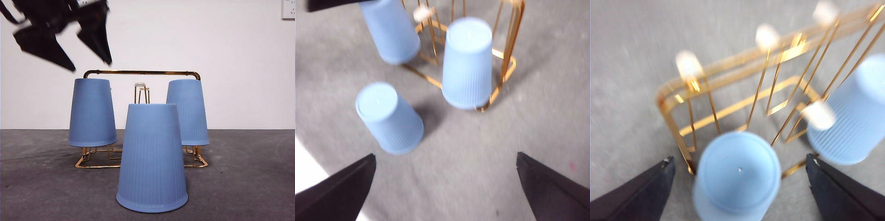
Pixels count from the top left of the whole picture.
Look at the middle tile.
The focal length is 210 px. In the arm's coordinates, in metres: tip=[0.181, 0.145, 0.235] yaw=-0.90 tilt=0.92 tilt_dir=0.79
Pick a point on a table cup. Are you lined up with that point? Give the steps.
Table cup: at (388, 117)
Where the gripper would land, going straight down: (467, 204)
Gap right in the image: about -0.090 m
Gap up in the image: about 0.091 m
Image right, in the arm's axes = (cos(yaw), sin(yaw)) = (cos(-0.90), sin(-0.90)) = (0.622, -0.783)
Image up, in the arm's axes = (-sin(yaw), cos(yaw)) = (0.783, 0.622)
Move = gap right * image right + gap up * image up = -0.090 * (0.622, -0.783) + 0.091 * (0.783, 0.622) = (0.015, 0.127) m
Target = tip + move = (0.181, 0.145) + (0.015, 0.127) = (0.196, 0.272) m
Length of the move = sqrt(0.015^2 + 0.127^2) = 0.128 m
Lined up (within 0.02 m)? 0.128 >= 0.02, so no
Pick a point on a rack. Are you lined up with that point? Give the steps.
Rack: at (509, 55)
Where the gripper would land, going straight down: (467, 204)
Gap right in the image: about 0.077 m
Gap up in the image: about 0.190 m
Image right, in the arm's axes = (cos(yaw), sin(yaw)) = (cos(-0.90), sin(-0.90)) = (0.622, -0.783)
Image up, in the arm's axes = (-sin(yaw), cos(yaw)) = (0.783, 0.622)
Move = gap right * image right + gap up * image up = 0.077 * (0.622, -0.783) + 0.190 * (0.783, 0.622) = (0.197, 0.058) m
Target = tip + move = (0.181, 0.145) + (0.197, 0.058) = (0.378, 0.203) m
Length of the move = sqrt(0.197^2 + 0.058^2) = 0.205 m
Lined up (within 0.02 m)? 0.205 >= 0.02, so no
